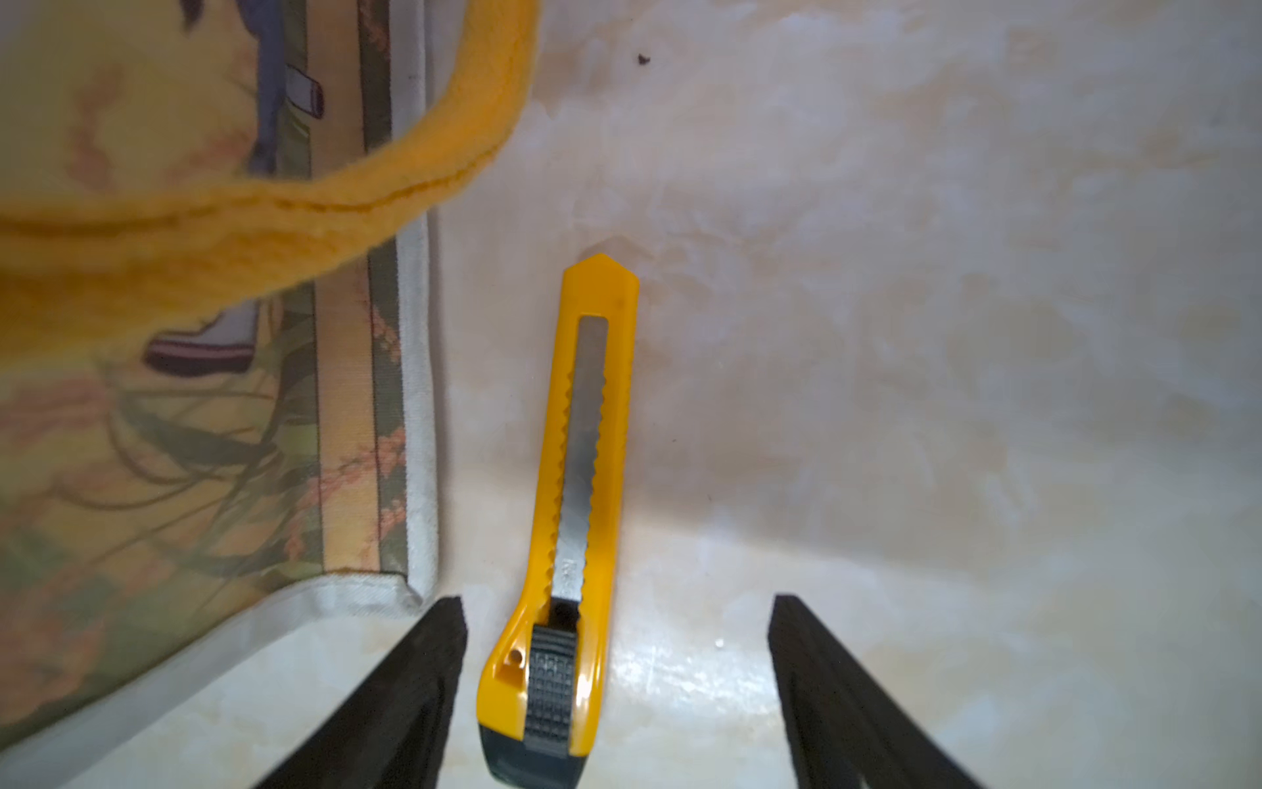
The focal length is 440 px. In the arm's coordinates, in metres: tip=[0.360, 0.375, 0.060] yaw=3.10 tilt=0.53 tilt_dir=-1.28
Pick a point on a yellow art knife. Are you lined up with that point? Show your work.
Yellow art knife: pixel (588, 477)
Where the gripper would land: (645, 557)
Offset right in the picture ≈ -0.016 m
Offset up in the picture ≈ 0.024 m
Picture right, in the arm's axes = (cos(yaw), sin(yaw)) = (cos(3.10), sin(3.10)) = (-0.999, 0.042)
Picture up, in the arm's axes = (-sin(yaw), cos(yaw)) = (-0.042, -0.999)
Move = offset right * picture right + offset up * picture up = -0.016 * (-0.999, 0.042) + 0.024 * (-0.042, -0.999) = (0.015, -0.025) m
Goal = tip + move = (0.360, 0.375) + (0.015, -0.025) = (0.375, 0.350) m
Distance to move = sqrt(0.015^2 + (-0.025)^2) = 0.029 m
Lined up (within 0.02 m)? 0.029 >= 0.02, so no
